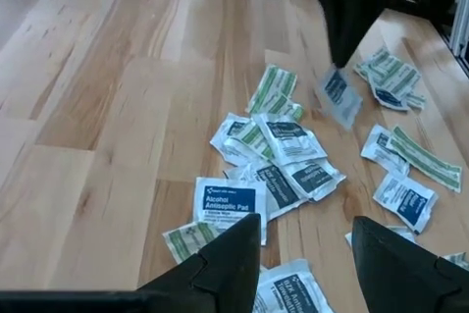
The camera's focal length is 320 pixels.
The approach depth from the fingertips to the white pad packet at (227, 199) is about 11 centimeters.
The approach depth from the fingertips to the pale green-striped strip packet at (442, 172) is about 21 centimeters.
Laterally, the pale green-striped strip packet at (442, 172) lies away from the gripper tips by 15 centimeters right.
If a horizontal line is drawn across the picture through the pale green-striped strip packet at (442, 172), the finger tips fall below it.
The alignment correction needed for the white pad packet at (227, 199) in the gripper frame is 5 centimeters left and 4 centimeters down.
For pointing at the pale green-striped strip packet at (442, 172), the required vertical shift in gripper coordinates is down.
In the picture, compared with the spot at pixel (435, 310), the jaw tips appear higher.
